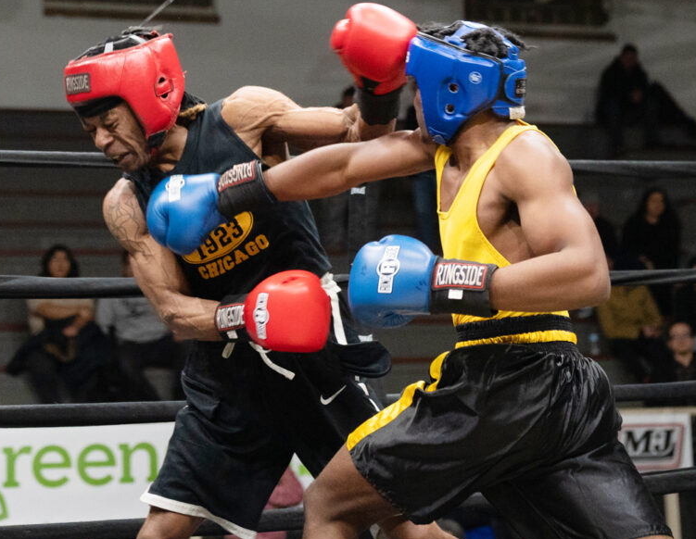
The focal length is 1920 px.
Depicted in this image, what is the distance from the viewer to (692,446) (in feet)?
22.0

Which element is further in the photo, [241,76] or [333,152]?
[241,76]

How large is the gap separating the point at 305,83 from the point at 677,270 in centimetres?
805

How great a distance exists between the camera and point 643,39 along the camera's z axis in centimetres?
1526

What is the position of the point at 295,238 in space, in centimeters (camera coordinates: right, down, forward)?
(-12, -7, 423)

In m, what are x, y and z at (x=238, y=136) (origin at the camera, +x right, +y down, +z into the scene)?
(-0.24, -0.29, 4.14)

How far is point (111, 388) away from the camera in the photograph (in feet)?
24.8

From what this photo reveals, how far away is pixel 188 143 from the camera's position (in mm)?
4164

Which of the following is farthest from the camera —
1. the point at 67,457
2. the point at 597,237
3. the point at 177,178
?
the point at 67,457

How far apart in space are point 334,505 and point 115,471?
2007 mm

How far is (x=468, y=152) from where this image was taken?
138 inches

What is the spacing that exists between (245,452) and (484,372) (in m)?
0.95

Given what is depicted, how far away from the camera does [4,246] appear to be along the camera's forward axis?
34.1 feet

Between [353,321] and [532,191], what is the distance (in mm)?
1145

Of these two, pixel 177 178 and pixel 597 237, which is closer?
pixel 597 237

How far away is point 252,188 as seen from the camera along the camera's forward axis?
3.69m

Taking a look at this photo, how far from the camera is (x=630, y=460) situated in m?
3.47

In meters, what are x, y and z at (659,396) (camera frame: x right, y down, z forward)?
(0.83, 0.34, 5.10)

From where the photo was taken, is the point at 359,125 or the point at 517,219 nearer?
the point at 517,219

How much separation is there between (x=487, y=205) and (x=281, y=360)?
0.91m

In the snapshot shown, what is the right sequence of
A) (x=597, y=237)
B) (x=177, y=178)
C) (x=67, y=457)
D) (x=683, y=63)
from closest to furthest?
(x=597, y=237) → (x=177, y=178) → (x=67, y=457) → (x=683, y=63)

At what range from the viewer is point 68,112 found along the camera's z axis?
38.8 feet

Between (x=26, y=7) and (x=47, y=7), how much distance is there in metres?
0.16
